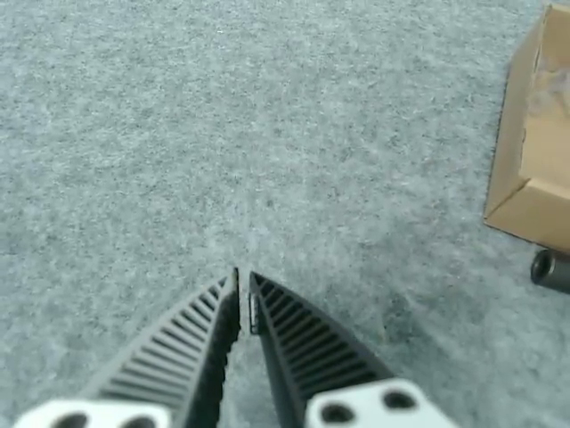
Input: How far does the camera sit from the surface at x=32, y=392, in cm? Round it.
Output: It's 18 centimeters away.
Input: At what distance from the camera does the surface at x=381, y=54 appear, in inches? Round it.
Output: Around 11 inches.
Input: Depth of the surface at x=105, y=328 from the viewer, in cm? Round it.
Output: About 19 centimeters.
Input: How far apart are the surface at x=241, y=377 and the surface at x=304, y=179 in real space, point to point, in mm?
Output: 111 millimeters
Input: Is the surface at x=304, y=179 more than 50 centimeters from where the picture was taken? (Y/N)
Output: N
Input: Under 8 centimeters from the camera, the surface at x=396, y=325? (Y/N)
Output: N
